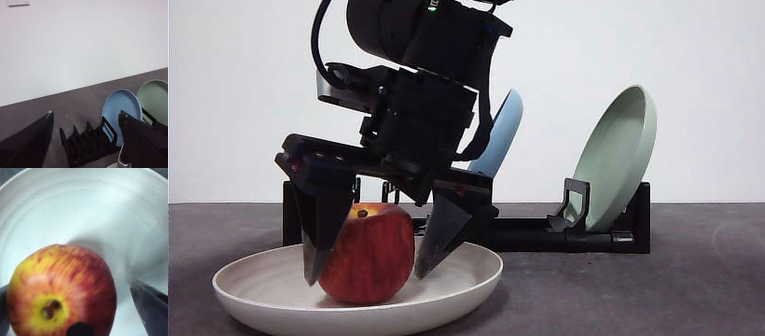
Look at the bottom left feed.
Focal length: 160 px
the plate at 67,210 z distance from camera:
0.141 meters
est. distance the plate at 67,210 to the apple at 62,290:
0.085 meters
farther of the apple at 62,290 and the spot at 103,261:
The spot at 103,261
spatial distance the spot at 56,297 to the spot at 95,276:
0.023 meters
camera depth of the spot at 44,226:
0.142 meters
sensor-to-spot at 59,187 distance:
0.134 meters
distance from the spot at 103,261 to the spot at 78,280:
0.028 meters
